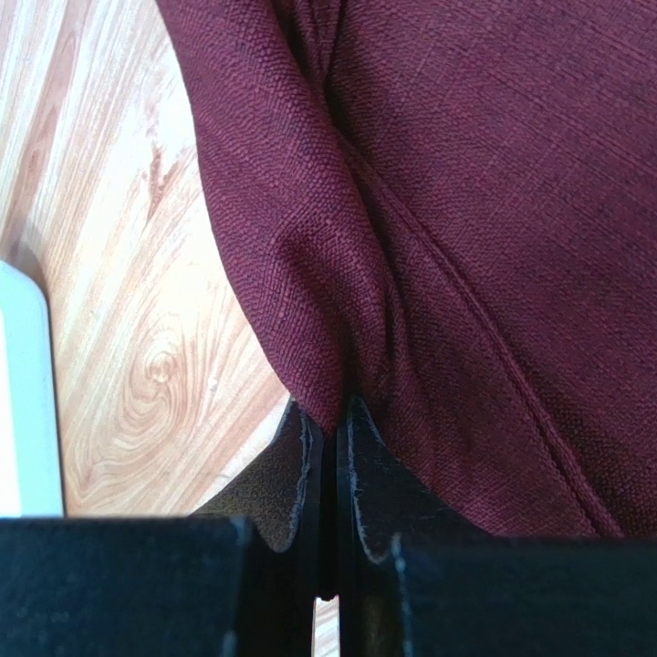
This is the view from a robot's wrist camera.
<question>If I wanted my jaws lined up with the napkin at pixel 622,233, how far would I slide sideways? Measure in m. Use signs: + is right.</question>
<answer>0.058</answer>
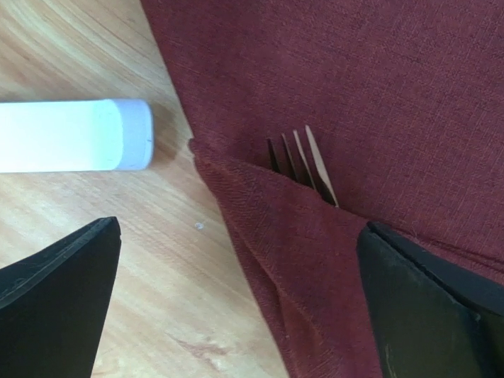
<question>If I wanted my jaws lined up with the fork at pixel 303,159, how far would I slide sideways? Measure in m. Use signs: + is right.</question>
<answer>0.030</answer>
